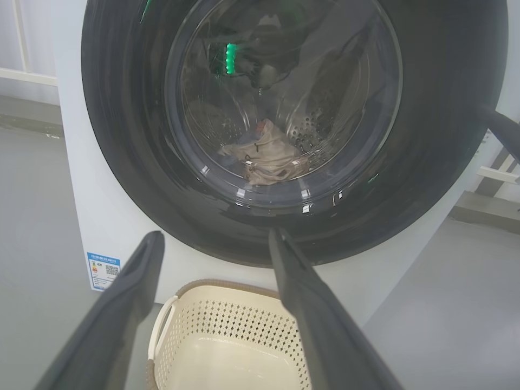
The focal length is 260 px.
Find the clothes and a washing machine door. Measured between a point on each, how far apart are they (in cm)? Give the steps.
Clothes: at (267, 157), depth ≈ 46.9 cm
Washing machine door: at (121, 136), depth ≈ 35.4 cm
Difference across the image ≈ 21.6 cm
Depth difference = 46.9 − 35.4 = 11.5 cm
Distance = √(difference across the image² + depth difference²) = √(21.6² + 11.5²) = 24.5 cm
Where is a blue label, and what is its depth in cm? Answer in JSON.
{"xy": [103, 271], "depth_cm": 54.4}
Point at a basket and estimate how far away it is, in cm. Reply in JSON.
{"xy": [224, 336], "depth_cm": 56.1}
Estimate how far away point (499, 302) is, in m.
0.803
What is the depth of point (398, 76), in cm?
29.6
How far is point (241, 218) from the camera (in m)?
0.401
